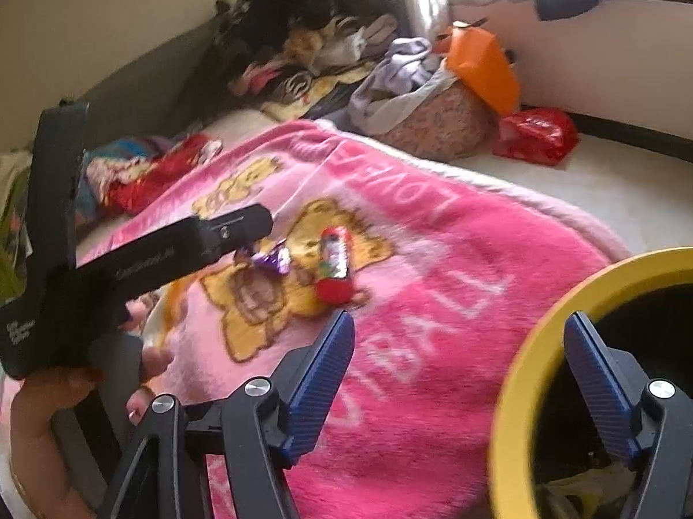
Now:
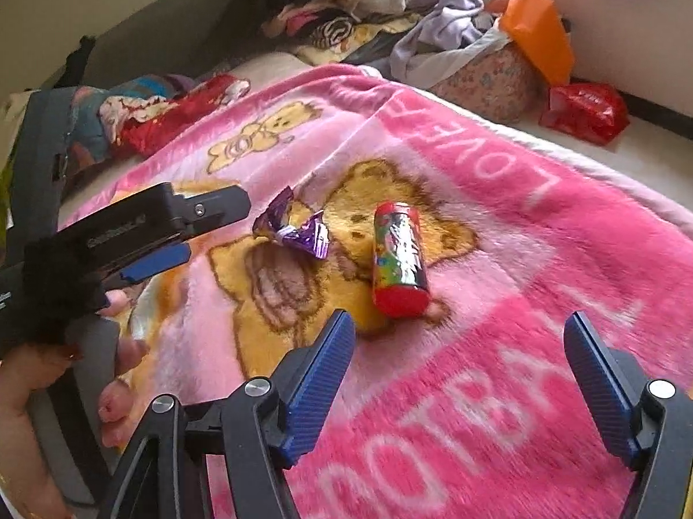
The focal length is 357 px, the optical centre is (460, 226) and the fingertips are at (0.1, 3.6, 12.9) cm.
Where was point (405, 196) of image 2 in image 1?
[344, 223]
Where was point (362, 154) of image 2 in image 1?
[313, 196]
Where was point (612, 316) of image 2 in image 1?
[487, 288]
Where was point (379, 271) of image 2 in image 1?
[318, 272]
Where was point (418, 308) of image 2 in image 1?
[346, 295]
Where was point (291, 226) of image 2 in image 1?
[261, 253]
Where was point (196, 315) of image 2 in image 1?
[193, 323]
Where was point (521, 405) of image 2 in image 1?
[414, 351]
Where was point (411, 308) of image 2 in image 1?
[342, 296]
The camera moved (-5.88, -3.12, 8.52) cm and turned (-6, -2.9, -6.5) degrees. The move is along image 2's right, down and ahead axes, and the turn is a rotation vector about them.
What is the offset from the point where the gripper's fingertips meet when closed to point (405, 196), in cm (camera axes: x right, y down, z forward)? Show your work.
In image 1: (344, 223)
Lens distortion: too large to triangulate
Estimated depth ≈ 30.0 cm
Right of the camera = (x - centre x) * depth / focal length = (405 - 460) * 30.0 / 357 = -4.6 cm
Down from the camera = (y - centre y) * depth / focal length = (196 - 226) * 30.0 / 357 = -2.5 cm
From the fingertips = (right, down, depth) - fingertips = (-4.6, -2.5, 30.0) - (0.1, 3.6, 12.9) = (-4.7, -6.1, 17.1) cm
If I closed now, would that point be between the fingertips? no
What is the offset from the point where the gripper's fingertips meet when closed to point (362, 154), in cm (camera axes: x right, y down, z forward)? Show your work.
In image 1: (313, 196)
Lens distortion: too large to triangulate
Estimated depth ≈ 33.5 cm
Right of the camera ≈ -9.6 cm
Down from the camera ≈ -7.1 cm
From the fingertips = (right, down, depth) - fingertips = (-9.6, -7.1, 33.5) - (0.1, 3.6, 12.9) = (-9.7, -10.7, 20.6) cm
If I closed now, would that point be between the fingertips? no
